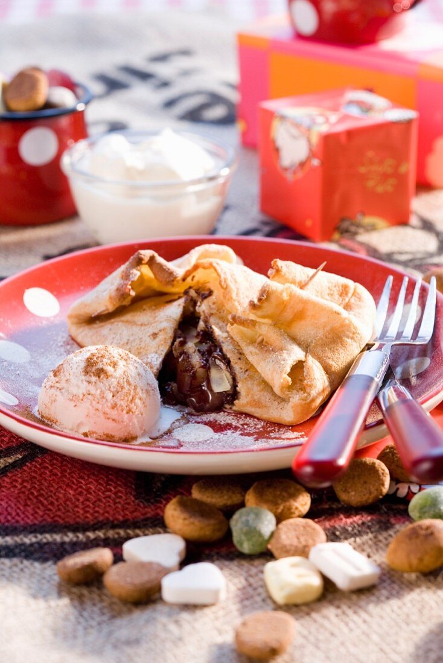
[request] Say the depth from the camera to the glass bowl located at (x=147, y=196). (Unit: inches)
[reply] 35.1 in.
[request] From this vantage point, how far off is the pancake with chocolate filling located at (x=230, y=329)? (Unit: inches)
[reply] 27.3 in.
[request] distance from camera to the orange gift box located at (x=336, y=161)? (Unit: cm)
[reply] 90.6 cm.
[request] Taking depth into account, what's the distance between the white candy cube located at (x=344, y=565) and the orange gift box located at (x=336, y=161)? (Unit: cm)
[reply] 39.3 cm.
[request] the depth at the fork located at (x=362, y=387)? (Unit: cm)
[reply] 62.1 cm.
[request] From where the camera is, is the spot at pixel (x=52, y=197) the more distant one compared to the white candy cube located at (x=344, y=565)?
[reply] Yes.
